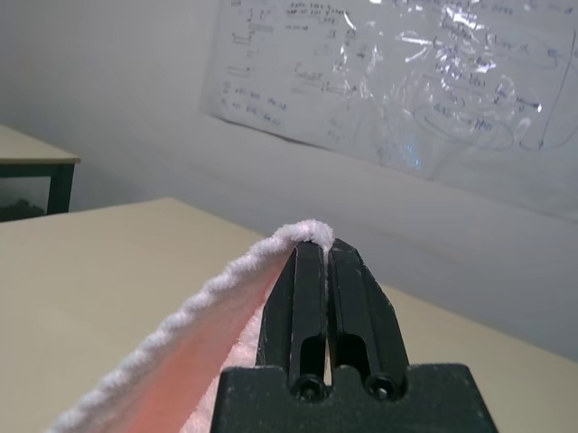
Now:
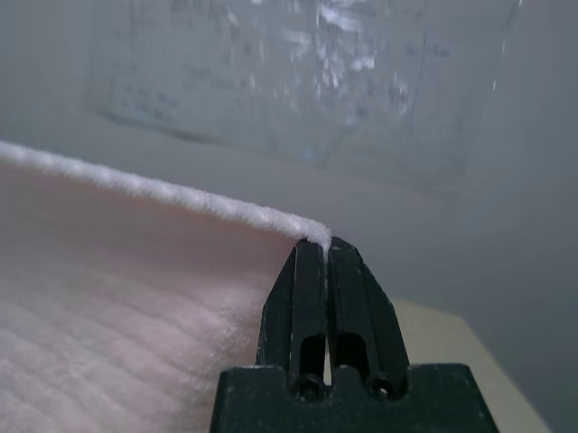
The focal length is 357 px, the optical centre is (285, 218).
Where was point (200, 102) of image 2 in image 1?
[307, 106]
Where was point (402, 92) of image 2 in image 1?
[535, 102]
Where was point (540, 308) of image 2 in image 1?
out of view
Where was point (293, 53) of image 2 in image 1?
[411, 57]
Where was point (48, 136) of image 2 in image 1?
[165, 133]
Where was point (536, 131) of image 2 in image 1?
out of view
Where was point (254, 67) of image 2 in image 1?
[366, 71]
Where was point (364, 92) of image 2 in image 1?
[488, 101]
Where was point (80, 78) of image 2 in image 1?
[198, 81]
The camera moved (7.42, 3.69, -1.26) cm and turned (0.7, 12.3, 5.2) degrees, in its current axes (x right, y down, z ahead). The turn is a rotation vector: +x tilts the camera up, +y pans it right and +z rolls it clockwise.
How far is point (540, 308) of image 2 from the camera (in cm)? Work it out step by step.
Same point in image 1: out of view, so can't triangulate
Depth ~ 123.8 cm
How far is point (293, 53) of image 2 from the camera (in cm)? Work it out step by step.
Same point in image 1: (411, 57)
Lens distortion: small
Corrected for the turn = (411, 57) rotated by (-0.7, -12.3, -5.2) degrees = (316, 63)
Parallax in x = 316 - 293 = 23 px
Pixels from centre = 316 - 285 = 31 px
Depth = (focal length * move right - pixels from centre * move ahead) / parallax = (357 * 7.42 - 31 * (-1.26)) / 23 = (2648.94 - (-39.06)) / 23 = 2688 / 23 = 116.9 cm
